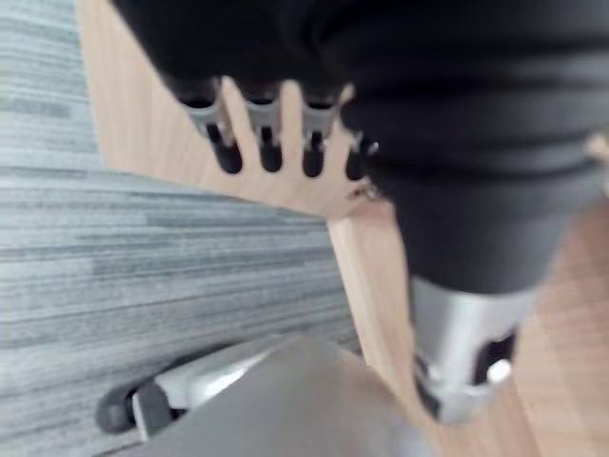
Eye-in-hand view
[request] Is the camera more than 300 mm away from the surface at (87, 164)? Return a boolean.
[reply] True
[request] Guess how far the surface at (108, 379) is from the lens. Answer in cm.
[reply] 37.7
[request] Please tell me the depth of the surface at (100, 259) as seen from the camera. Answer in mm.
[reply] 424
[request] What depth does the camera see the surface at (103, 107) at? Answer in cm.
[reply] 31.7
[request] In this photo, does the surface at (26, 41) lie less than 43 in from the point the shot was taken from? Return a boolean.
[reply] True
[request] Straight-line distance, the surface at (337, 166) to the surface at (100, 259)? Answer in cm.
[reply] 37.7
